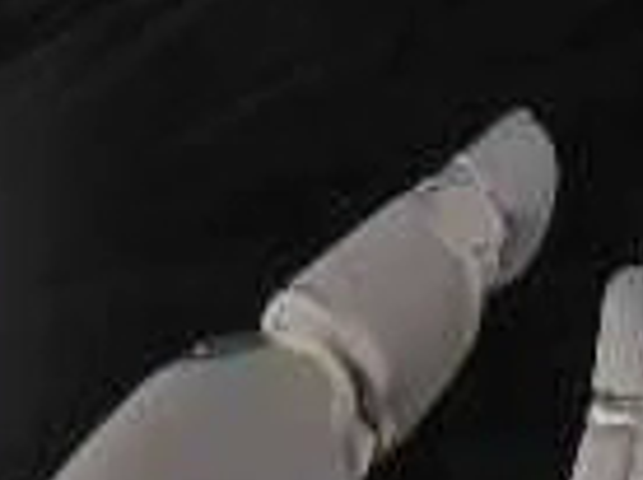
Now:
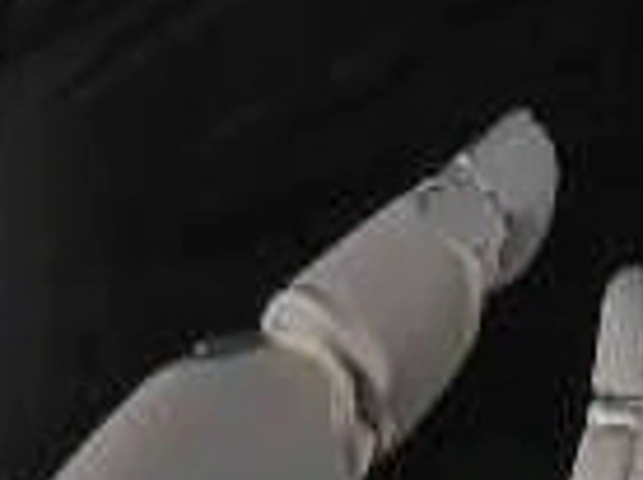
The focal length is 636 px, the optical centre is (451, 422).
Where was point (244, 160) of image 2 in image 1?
[238, 155]
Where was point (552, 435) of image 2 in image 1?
[551, 430]
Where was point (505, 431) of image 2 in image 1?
[500, 419]
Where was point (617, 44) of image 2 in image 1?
[609, 30]
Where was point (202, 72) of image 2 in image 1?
[195, 67]
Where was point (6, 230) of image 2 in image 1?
[2, 230]
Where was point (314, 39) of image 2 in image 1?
[306, 32]
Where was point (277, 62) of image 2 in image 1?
[269, 56]
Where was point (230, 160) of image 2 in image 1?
[224, 155]
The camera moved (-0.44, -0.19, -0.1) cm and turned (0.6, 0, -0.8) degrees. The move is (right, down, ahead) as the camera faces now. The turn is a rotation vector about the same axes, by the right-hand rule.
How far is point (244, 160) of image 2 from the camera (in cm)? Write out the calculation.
Match in image 1: (238, 155)
Lens distortion: too large to triangulate
Depth ≈ 85.8 cm
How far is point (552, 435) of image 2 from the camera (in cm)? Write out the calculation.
Match in image 1: (551, 430)
Lens distortion: small
Corrected for the turn = (551, 430) rotated by (-0.6, 0, 0.8) degrees = (551, 438)
Parallax in y = 438 - 435 = 3 px, too small to triangulate
Depth ≈ 58.9 cm
